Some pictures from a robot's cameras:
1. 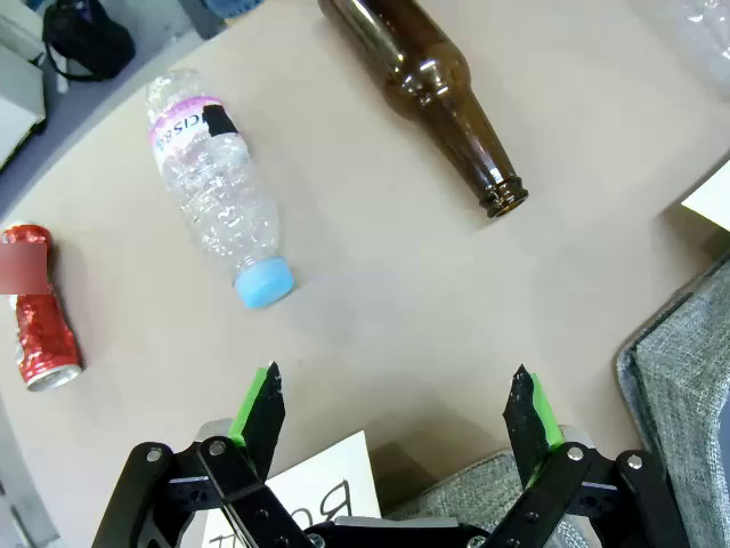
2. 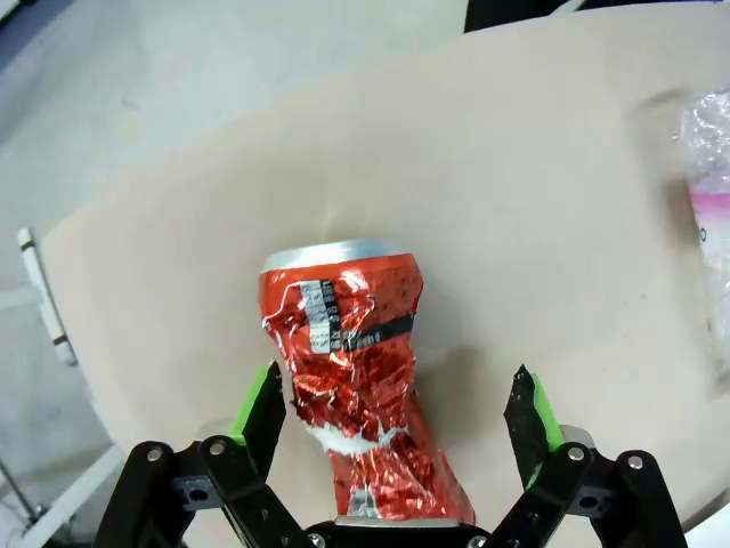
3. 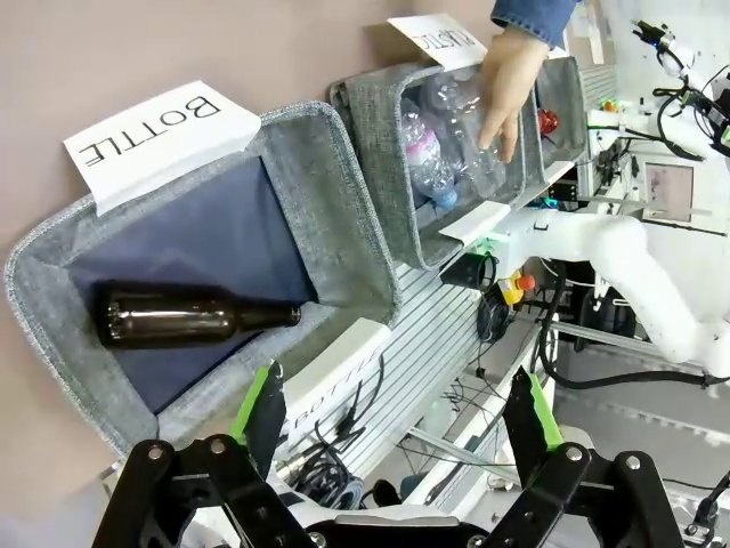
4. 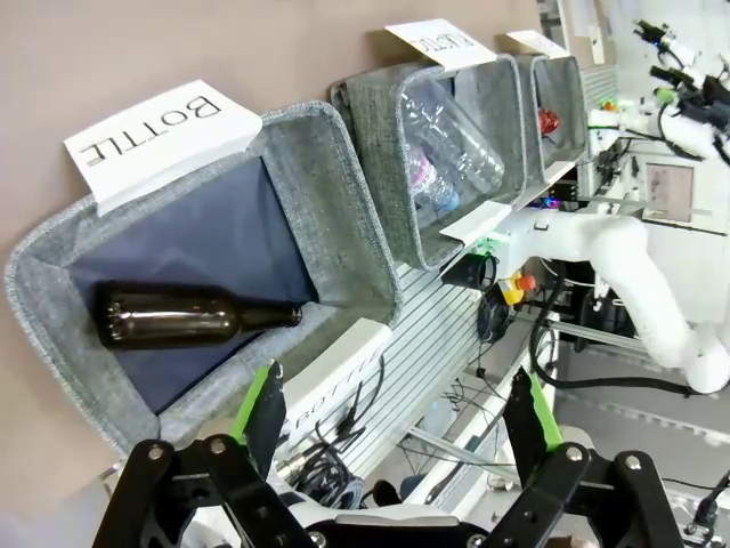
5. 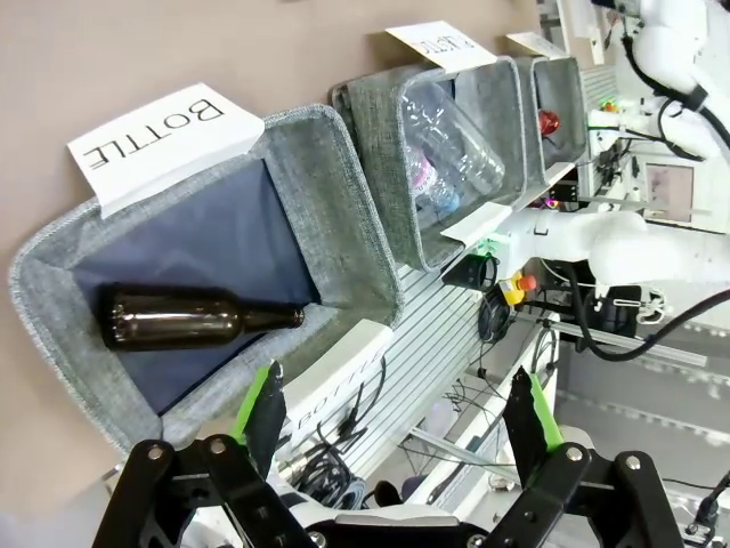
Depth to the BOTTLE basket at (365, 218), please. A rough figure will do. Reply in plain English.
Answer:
That's 15 inches.
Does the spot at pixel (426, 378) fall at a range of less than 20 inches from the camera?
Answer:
No.
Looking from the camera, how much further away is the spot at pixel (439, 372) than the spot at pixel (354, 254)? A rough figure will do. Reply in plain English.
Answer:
23 inches, approximately.
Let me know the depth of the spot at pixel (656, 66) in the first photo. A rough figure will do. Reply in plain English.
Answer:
That's 9 inches.
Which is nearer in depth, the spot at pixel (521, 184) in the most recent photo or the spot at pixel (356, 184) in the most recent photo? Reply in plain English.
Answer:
Closer: the spot at pixel (356, 184) in the most recent photo
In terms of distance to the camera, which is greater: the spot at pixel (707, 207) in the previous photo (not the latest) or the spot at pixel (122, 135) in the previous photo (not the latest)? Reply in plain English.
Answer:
My answer is the spot at pixel (707, 207) in the previous photo (not the latest).
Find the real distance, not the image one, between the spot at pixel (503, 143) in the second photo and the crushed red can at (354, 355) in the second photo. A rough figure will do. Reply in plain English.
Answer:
About 4 inches, straight-line.
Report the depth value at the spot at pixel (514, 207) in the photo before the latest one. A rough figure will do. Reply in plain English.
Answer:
Approximately 24 inches.
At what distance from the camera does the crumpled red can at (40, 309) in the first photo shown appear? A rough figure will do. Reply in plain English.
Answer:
10 inches, roughly.
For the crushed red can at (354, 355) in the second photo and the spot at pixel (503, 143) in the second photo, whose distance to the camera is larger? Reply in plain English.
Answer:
That would be the spot at pixel (503, 143) in the second photo.
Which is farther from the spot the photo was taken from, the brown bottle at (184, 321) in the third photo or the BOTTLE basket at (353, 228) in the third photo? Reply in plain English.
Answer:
That's the BOTTLE basket.
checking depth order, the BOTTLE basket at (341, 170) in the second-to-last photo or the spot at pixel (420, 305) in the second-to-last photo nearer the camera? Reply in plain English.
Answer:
The closer one is the BOTTLE basket at (341, 170) in the second-to-last photo.
